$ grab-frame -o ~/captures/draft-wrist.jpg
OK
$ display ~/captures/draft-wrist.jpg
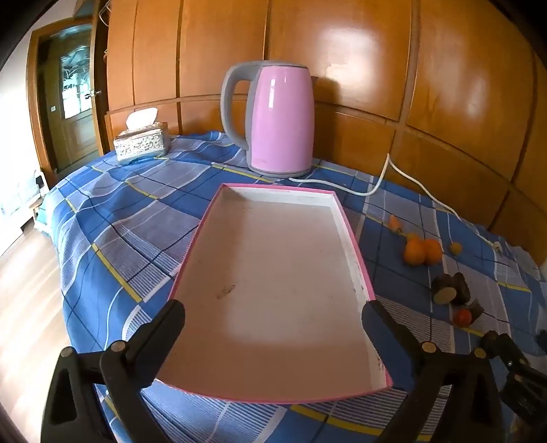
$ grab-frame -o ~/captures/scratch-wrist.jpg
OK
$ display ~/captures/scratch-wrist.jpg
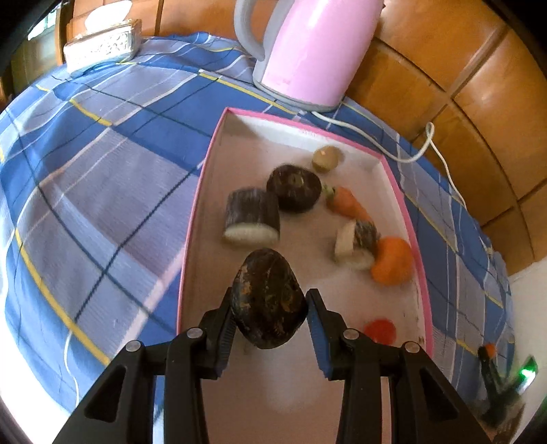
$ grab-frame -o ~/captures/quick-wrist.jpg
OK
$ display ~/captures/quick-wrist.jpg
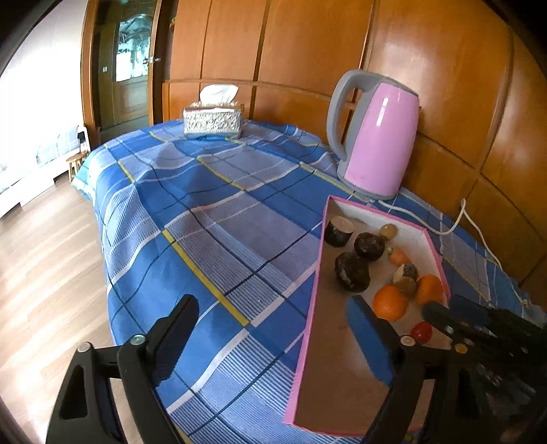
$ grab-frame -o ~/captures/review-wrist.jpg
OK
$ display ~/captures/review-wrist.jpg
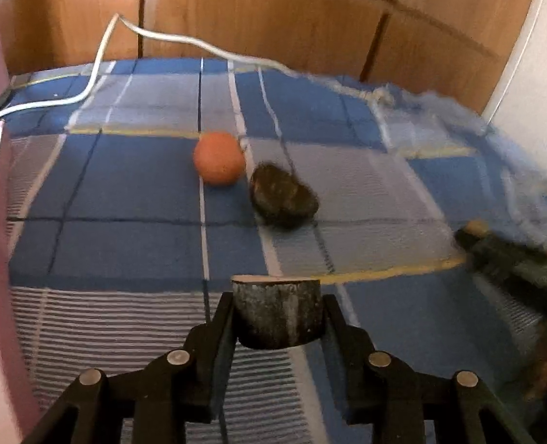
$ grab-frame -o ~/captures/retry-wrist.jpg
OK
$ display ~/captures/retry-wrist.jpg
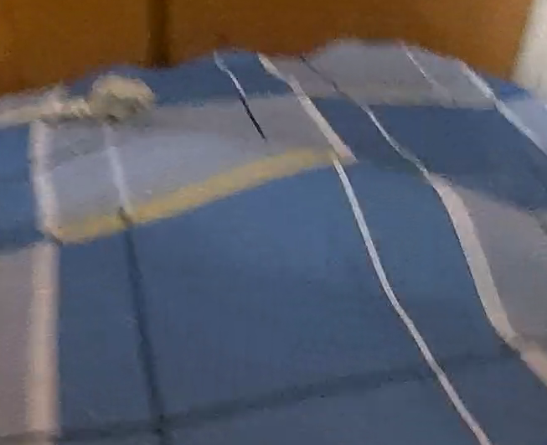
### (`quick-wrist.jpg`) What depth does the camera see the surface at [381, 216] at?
30.3 cm.

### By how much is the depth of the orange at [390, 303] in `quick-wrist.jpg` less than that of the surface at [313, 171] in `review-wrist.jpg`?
8.4 cm.

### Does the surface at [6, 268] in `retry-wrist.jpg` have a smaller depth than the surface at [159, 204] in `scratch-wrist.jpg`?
No.

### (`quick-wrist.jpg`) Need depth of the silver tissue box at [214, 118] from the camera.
49.4 cm.

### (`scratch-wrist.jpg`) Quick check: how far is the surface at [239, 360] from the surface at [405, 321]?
15.0 cm.

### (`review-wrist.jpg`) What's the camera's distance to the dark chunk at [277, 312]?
9.3 cm.

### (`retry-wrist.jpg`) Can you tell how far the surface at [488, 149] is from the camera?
33.5 cm.

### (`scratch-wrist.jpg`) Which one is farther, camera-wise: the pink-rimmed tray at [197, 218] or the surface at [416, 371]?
The pink-rimmed tray at [197, 218].

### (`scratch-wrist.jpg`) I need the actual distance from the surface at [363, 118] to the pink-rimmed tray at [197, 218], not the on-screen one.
35.9 cm.

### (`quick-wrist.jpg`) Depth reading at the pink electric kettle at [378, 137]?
31.2 cm.

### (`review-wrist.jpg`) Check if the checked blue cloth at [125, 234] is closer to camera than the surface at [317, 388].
No.

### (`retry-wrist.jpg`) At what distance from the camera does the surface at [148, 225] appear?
22.6 cm.

